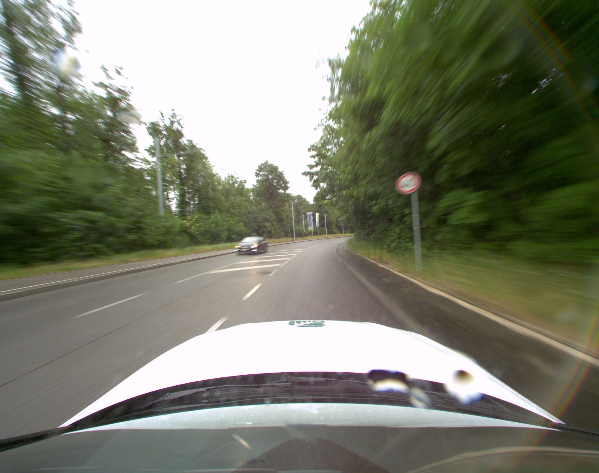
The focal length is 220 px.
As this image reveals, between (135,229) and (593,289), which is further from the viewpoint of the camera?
(135,229)

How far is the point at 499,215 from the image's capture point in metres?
5.86

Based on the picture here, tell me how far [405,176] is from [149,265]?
1153 cm

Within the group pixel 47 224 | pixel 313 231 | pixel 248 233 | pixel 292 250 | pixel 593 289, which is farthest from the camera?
pixel 313 231

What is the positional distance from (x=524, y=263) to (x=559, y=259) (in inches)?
26.3

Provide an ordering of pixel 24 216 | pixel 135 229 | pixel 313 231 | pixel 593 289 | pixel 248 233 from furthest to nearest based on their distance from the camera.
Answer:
pixel 313 231 > pixel 248 233 > pixel 135 229 > pixel 24 216 > pixel 593 289

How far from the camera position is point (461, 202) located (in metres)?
6.08

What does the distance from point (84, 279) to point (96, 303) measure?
3.46 meters

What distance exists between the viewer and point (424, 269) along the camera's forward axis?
20.2 feet

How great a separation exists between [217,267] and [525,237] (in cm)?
1104

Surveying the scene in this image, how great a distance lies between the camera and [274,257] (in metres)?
15.4

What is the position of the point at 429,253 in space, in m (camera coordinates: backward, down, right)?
(-7.98, 0.65, 4.46)

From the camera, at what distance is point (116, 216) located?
1510 centimetres

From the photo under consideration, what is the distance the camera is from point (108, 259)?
42.1 ft

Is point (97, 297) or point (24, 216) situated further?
point (24, 216)

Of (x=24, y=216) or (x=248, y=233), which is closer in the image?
(x=24, y=216)

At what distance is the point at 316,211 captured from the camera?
258 feet

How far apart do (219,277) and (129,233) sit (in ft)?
41.5

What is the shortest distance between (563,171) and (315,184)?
1047 centimetres

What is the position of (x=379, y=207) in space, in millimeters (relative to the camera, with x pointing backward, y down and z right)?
(-11272, -1394, 3823)

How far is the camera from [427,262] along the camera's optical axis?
652 centimetres

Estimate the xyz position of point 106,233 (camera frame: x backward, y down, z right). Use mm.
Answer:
(-13680, -121, -12014)

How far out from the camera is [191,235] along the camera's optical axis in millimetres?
29392
